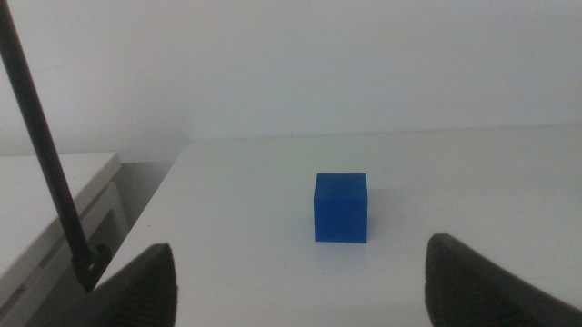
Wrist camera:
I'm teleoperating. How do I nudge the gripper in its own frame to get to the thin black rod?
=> 255 millimeters to the left; 36 millimeters up; 284 millimeters forward
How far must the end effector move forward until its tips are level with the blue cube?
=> 248 millimeters
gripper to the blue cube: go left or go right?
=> right
